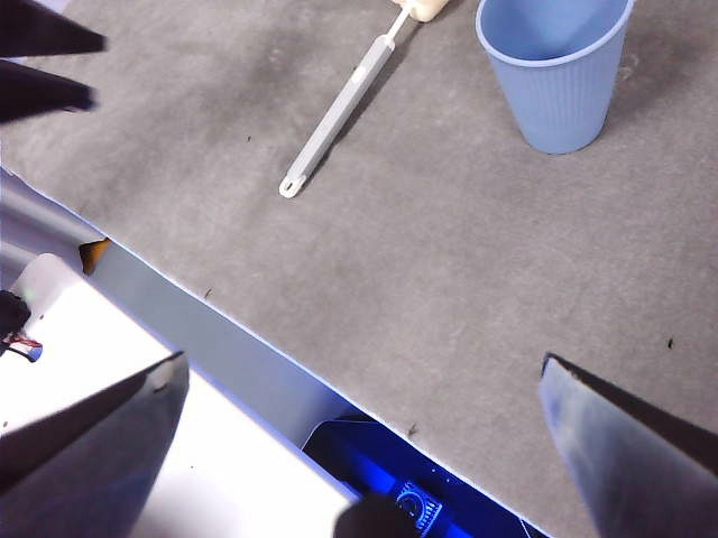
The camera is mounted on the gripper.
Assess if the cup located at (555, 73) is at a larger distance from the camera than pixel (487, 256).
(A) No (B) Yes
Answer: A
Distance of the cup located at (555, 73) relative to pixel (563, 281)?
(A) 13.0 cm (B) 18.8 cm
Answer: A
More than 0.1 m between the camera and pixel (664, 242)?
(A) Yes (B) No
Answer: A
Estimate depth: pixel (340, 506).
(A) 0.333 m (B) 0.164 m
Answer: A
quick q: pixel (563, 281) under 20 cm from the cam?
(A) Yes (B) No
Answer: B
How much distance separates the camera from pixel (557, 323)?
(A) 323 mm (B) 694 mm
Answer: A
